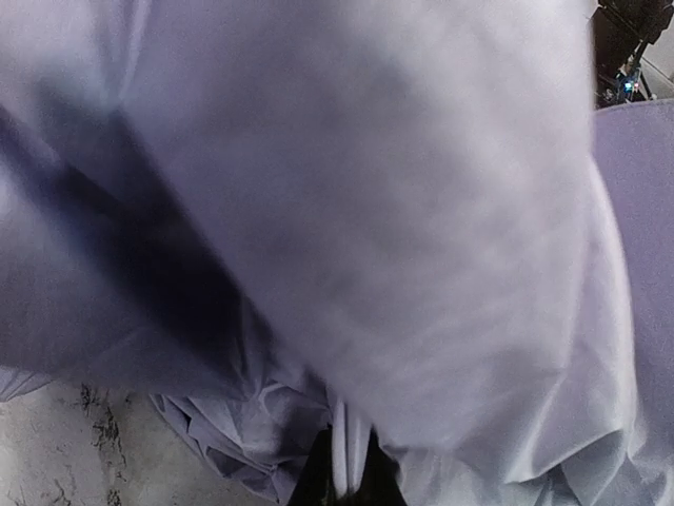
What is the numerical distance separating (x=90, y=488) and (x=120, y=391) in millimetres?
47

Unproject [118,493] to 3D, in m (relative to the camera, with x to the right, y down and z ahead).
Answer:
(-0.092, 0.095, 0.103)

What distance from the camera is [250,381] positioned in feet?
0.37

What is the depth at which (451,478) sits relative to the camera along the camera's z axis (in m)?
0.10

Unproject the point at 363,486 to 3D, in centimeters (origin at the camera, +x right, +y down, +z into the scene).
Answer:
(0.4, 4.7, 6.4)

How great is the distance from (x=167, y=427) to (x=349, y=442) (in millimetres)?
85

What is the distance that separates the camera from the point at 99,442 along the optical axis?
11.0 centimetres

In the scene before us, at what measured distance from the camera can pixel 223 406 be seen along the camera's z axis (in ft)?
0.38

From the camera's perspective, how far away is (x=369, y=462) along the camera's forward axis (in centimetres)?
7.3

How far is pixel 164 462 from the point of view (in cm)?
11.3

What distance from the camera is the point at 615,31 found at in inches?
9.59

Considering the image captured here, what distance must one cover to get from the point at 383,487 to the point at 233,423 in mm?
71

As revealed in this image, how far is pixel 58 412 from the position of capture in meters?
0.11

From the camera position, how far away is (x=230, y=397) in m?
0.12

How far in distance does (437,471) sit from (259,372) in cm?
6.7

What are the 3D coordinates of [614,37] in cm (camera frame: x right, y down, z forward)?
(28.7, -23.6, 24.9)
